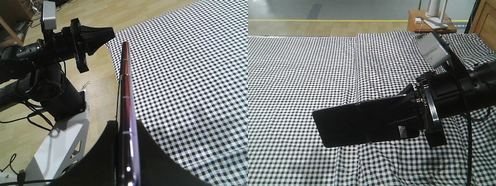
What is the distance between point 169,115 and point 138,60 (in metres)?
0.378

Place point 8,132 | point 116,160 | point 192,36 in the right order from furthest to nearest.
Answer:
point 8,132, point 192,36, point 116,160

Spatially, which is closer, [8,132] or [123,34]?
[123,34]

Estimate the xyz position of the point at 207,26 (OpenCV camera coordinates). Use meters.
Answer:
(0.442, -0.355, 1.023)

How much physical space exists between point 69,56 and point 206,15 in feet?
3.119

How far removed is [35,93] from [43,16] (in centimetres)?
17.3

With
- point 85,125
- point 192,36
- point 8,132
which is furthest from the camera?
point 8,132

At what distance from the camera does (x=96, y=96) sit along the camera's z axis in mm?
1645

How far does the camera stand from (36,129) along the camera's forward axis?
5.337 ft

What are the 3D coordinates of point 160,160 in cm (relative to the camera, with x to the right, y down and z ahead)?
(1.3, 2.5, 7.3)

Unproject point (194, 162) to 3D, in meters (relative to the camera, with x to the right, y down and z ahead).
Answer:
(0.231, 0.227, 0.646)

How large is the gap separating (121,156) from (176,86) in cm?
81.0

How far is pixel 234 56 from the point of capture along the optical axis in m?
0.848

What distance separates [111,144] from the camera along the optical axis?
0.272 feet

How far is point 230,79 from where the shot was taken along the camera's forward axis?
2.576 ft

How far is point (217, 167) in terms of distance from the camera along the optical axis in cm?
61.5

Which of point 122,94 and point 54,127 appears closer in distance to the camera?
point 122,94

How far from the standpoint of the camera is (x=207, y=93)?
0.779 metres

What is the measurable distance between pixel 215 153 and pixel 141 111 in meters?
0.304

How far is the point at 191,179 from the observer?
0.203ft

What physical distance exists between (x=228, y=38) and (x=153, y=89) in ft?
1.455

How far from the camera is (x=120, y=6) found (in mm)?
2522

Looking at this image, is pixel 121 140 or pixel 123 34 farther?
pixel 123 34
